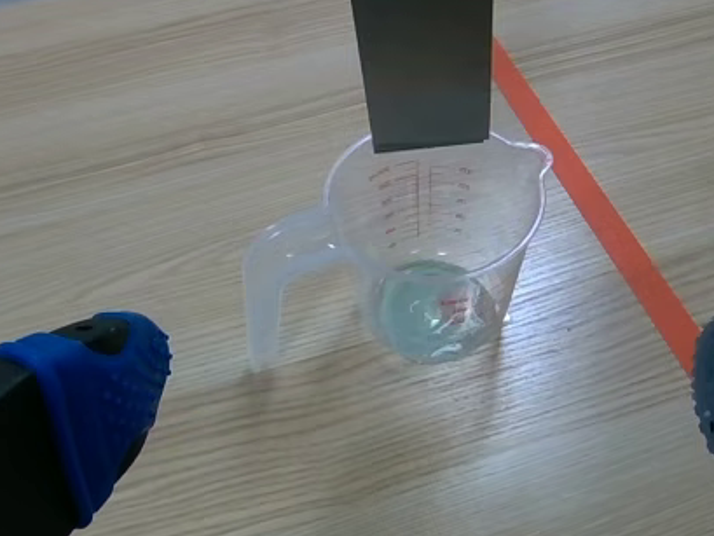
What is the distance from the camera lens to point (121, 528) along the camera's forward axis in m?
0.306

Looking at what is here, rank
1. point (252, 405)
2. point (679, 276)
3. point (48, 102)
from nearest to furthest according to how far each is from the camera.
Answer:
point (252, 405) < point (679, 276) < point (48, 102)

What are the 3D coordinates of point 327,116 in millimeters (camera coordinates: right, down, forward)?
(-19, -100, 460)

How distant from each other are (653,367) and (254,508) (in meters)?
0.205

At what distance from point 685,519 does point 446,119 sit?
0.673ft

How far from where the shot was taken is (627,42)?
486mm

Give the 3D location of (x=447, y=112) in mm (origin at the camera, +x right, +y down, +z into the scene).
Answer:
(29, -50, 223)

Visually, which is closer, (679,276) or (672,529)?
(672,529)

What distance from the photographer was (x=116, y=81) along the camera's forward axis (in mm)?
497

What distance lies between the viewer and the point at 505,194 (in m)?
0.320

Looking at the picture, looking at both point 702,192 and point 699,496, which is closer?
point 699,496

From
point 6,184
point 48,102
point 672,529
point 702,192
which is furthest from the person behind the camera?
point 48,102

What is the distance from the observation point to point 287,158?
439 millimetres

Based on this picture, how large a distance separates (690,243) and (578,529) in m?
0.179

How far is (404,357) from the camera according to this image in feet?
1.139

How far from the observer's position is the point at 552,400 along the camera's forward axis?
32.7 cm

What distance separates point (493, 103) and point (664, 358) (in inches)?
8.09

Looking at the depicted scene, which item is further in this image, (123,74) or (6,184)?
(123,74)

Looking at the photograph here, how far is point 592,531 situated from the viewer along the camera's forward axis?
11.35 inches

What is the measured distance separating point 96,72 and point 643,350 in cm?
41.1

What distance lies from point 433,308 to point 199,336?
0.449 feet

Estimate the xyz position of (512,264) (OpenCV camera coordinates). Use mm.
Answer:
(65, -1, 287)

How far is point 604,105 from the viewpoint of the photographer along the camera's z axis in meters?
0.449
